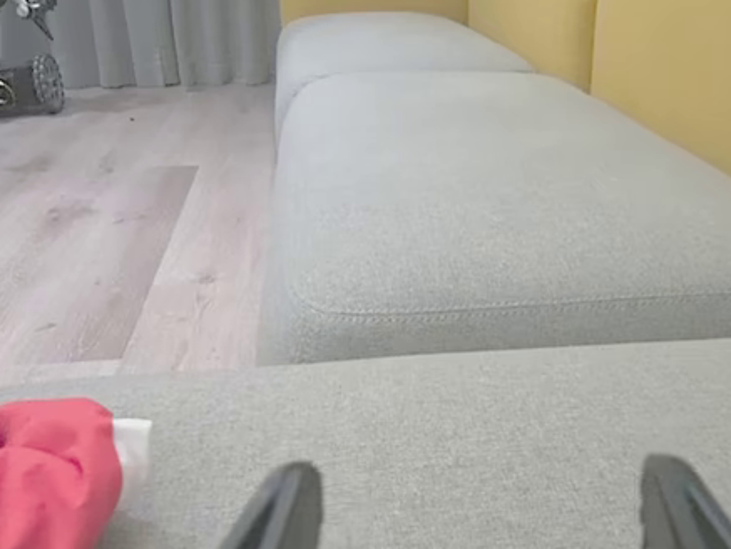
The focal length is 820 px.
**distance camera the surface at [509, 424]
Answer in metres. Return JSON.**
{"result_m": 0.41}

**Checking: how far is the surface at [29, 196] from the surface at [163, 97] (metres)? Return JSON.**
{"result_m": 1.37}

**Which has the lower depth value, the surface at [141, 134] or the surface at [163, 97]? Return JSON.**
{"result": "surface at [141, 134]"}

